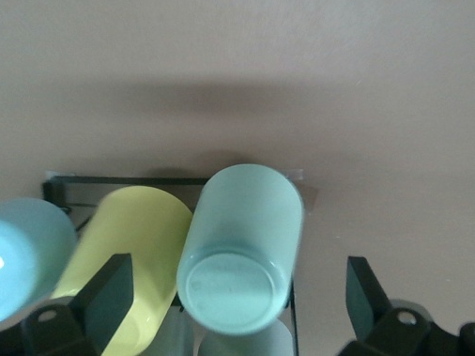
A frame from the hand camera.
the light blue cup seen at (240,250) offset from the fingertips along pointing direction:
1.5 centimeters
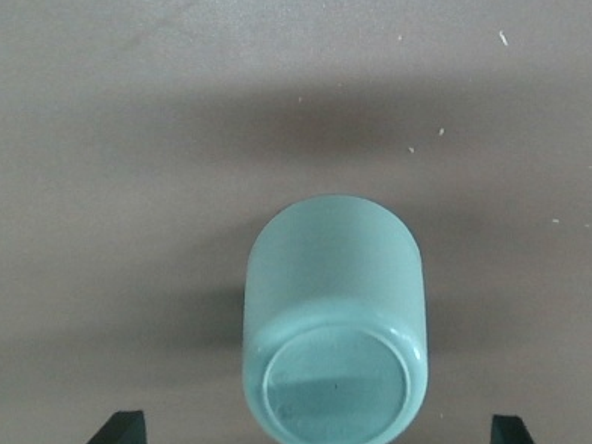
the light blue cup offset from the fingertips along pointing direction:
0.6 centimeters
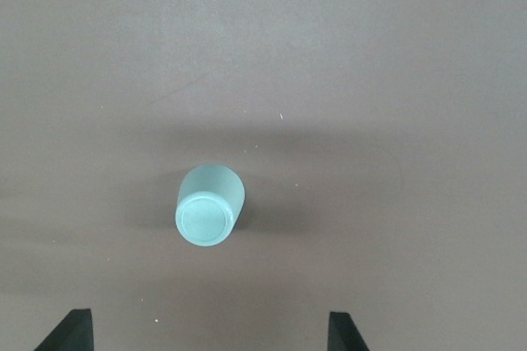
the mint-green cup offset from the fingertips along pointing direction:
22.4 centimeters
